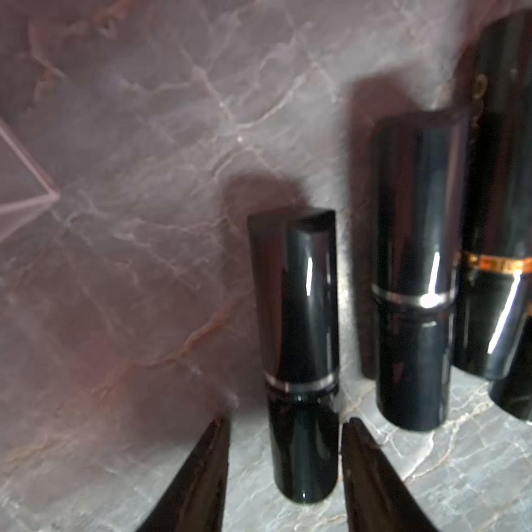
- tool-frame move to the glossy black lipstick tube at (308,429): Right by 0.01 m / up by 0.02 m / back by 0.01 m
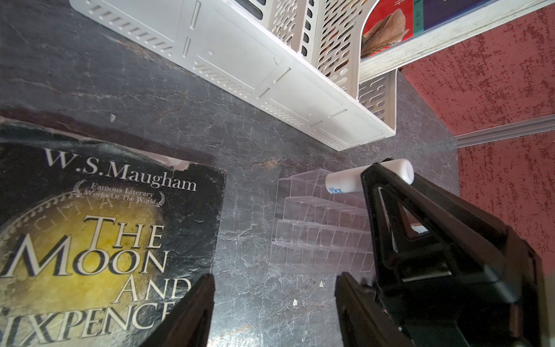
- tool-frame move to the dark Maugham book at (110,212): Left by 0.12 m / up by 0.00 m / forward by 0.05 m
